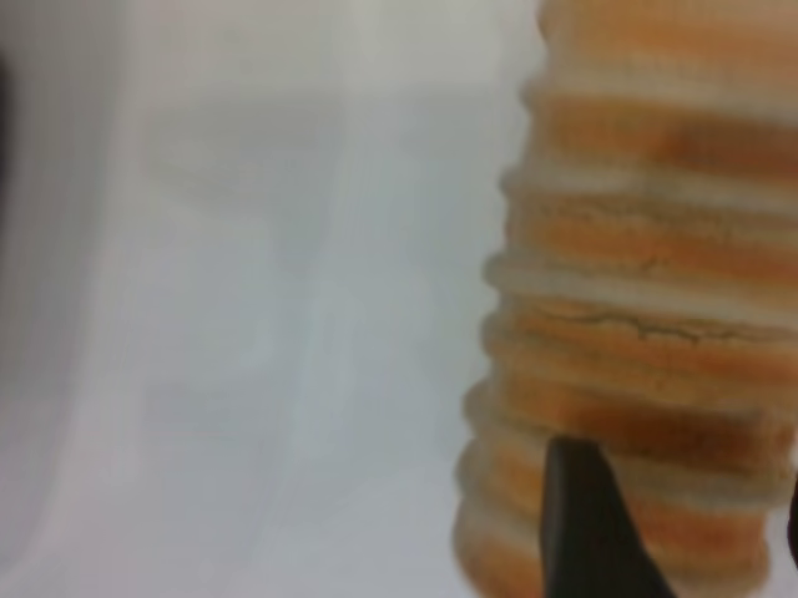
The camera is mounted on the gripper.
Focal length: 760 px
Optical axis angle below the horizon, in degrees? Around 74°
